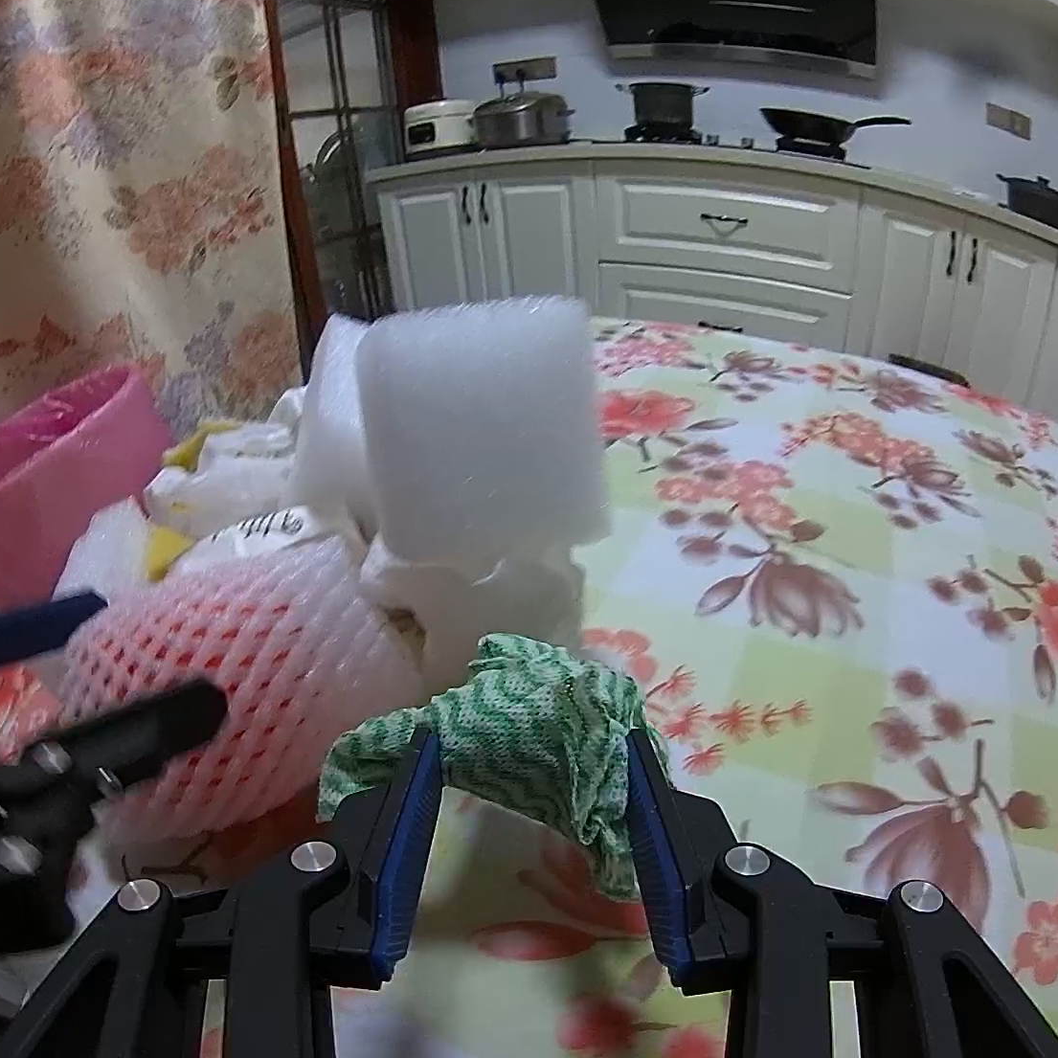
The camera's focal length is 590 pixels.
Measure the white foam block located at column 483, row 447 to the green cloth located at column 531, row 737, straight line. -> 0.076 metres
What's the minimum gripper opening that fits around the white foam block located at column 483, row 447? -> 0.063 metres
